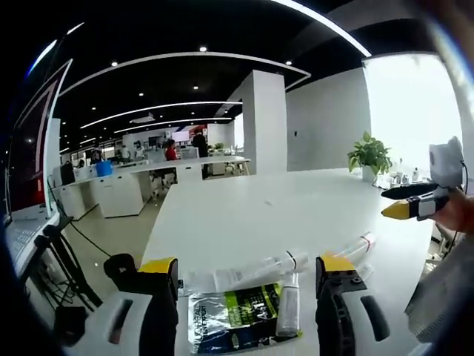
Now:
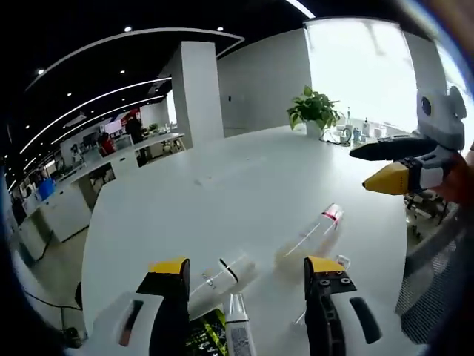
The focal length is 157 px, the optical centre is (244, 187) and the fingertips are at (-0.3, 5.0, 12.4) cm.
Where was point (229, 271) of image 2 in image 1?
[293, 260]
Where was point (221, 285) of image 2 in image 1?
[285, 267]
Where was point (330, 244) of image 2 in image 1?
[363, 259]
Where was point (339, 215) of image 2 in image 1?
[373, 241]
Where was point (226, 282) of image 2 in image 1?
[289, 266]
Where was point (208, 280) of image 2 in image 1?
[278, 262]
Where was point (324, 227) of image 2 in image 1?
[359, 245]
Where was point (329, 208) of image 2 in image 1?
[366, 235]
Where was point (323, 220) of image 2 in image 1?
[359, 241]
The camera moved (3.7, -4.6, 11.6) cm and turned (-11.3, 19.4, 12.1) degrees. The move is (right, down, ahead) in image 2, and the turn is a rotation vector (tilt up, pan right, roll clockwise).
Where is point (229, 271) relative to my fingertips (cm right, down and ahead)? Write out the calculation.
Same point in image 1: (293, 260)
Lens distortion: noticeable, but triangulation still works here
Without the rotation = (293, 260) rotated by (11.3, -19.4, -12.1) degrees = (247, 217)
Shift in y = 217 - 271 = -54 px
Pixels from centre = 217 - 187 = 30 px
Depth = (focal length * move down - pixels from centre * move ahead) / shift = (157 * (-4.6) - 30 * 11.6) / (-54) = (-722.2 - 348) / (-54) = -1070.2 / (-54) = 19.8 cm
Right of the camera: about -2.1 cm
Down from the camera: about 12.0 cm
Offset = (right, down, depth) - fingertips = (-2.1, 12.0, 19.8) - (-0.3, 5.0, 12.4) = (-1.8, 7.0, 7.4) cm
Is that point where the fingertips would close? no
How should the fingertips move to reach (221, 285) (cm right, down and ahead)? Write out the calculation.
Same point in image 1: (285, 267)
Lens distortion: too large to triangulate
Estimated depth: about 17.6 cm
Right of the camera: about -3.0 cm
Down from the camera: about 12.9 cm
Offset = (right, down, depth) - fingertips = (-3.0, 12.9, 17.6) - (-0.3, 5.0, 12.4) = (-2.7, 7.9, 5.2) cm
Is that point where the fingertips would close? no
